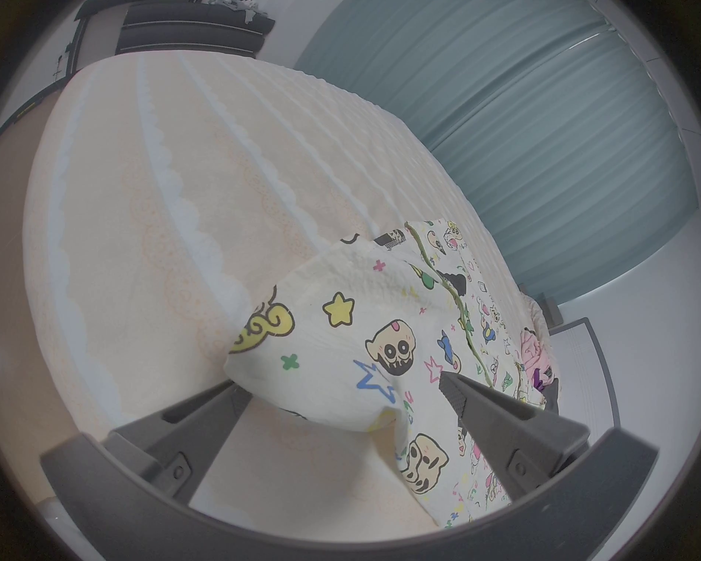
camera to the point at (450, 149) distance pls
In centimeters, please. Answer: 112.0 cm
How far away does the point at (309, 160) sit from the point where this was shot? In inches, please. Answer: 7.1 in
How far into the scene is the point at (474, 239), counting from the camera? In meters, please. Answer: 0.548 m
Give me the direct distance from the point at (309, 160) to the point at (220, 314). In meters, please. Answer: 0.175 m
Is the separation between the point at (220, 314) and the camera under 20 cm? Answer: yes
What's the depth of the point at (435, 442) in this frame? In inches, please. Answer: 4.1 in
